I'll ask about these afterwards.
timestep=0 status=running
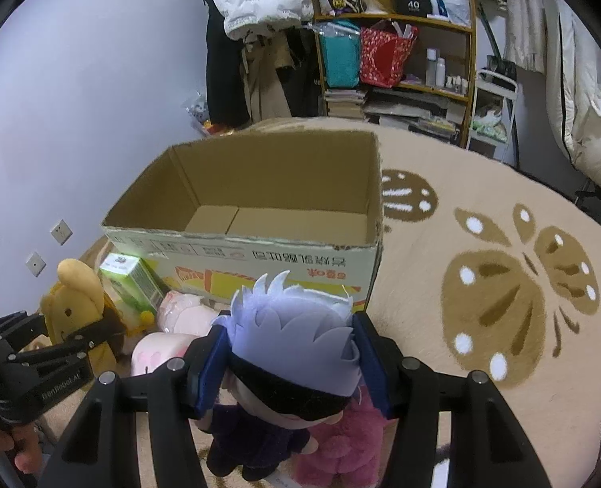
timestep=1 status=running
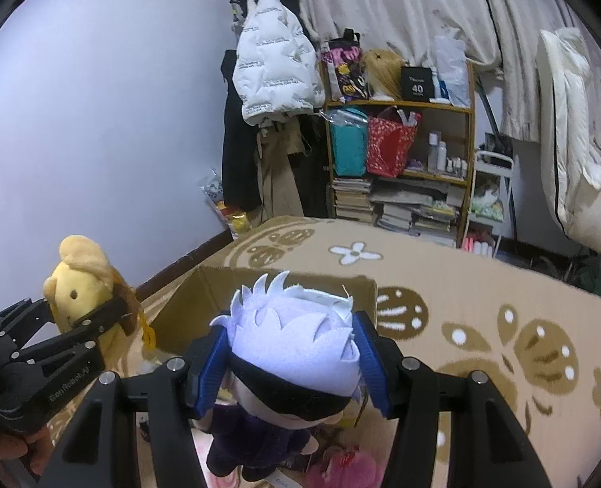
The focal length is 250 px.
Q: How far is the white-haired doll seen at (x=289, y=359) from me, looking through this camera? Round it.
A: ~9 centimetres
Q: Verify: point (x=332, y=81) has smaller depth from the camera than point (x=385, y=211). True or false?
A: True
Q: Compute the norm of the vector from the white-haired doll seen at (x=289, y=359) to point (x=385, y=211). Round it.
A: ~118 centimetres
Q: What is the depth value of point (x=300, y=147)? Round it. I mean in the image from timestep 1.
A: ~119 centimetres
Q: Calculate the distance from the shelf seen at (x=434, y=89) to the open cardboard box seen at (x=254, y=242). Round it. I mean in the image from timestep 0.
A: ~109 centimetres
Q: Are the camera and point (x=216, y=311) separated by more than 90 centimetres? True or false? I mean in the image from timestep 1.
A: False
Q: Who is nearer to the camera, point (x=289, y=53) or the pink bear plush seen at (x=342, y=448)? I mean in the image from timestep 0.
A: The pink bear plush seen at (x=342, y=448)
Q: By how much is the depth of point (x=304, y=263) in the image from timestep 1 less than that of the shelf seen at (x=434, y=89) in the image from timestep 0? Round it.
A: 28 centimetres
